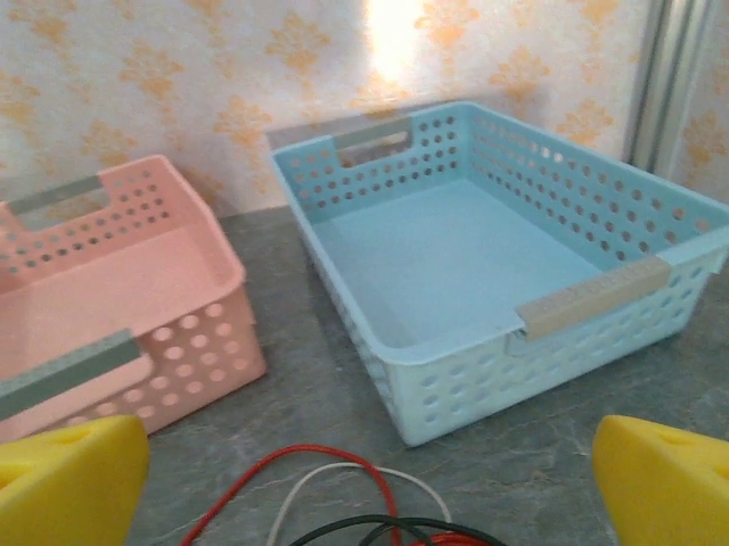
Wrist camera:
Would swinging the camera left bring the blue basket at (494, 258) closer to the middle of the image? No
Where should a highlight box go to cover the blue basket at (494, 258), left or right? Right
